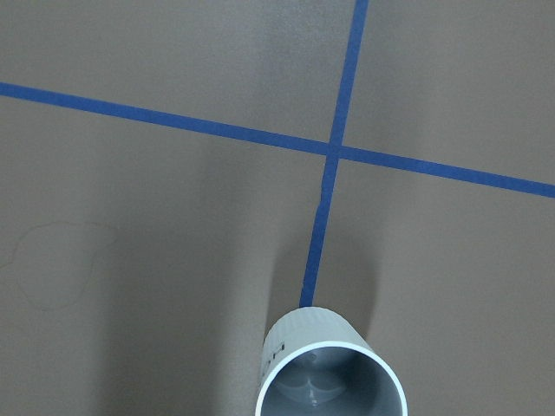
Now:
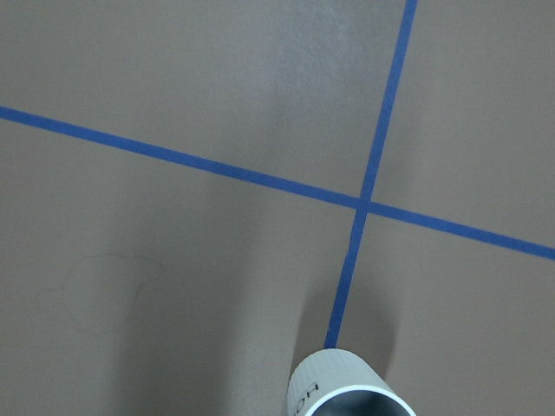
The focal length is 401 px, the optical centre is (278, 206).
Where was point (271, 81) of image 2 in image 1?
[224, 17]
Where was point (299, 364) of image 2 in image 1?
[273, 326]
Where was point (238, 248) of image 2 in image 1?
[199, 206]
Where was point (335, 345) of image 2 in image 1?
[311, 303]
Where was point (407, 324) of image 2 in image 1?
[388, 277]
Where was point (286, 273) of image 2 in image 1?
[254, 230]
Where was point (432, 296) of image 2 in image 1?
[414, 245]
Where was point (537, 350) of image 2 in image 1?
[530, 296]
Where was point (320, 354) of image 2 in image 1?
[294, 313]
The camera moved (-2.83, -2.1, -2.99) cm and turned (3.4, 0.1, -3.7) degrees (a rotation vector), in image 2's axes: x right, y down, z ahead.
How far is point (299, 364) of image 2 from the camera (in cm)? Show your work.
Match in image 1: (273, 326)
Lens distortion: small
With the camera's turn undone = (273, 326) rotated by (-3.4, -0.1, 3.7) degrees = (264, 352)
Disparity in x = 264 - 299 = -35 px
Pixels from centre = 264 - 278 = -14 px
Depth = (focal length * move right - pixels from centre * move ahead) / disparity = (401 * (-2.83) - (-14) * (-2.99)) / (-35) = (-1134.83 - 41.86) / (-35) = -1176.69 / (-35) = 33.6 cm
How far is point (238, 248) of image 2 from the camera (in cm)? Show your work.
Match in image 1: (199, 206)
Lens distortion: small
With the camera's turn undone = (199, 206) rotated by (-3.4, -0.1, 3.7) degrees = (198, 225)
Disparity in x = 198 - 238 = -40 px
Pixels from centre = 198 - 278 = -80 px
Depth = (focal length * move right - pixels from centre * move ahead) / disparity = (401 * (-2.83) - (-80) * (-2.99)) / (-40) = (-1134.83 - 239.2) / (-40) = -1374.03 / (-40) = 34.4 cm
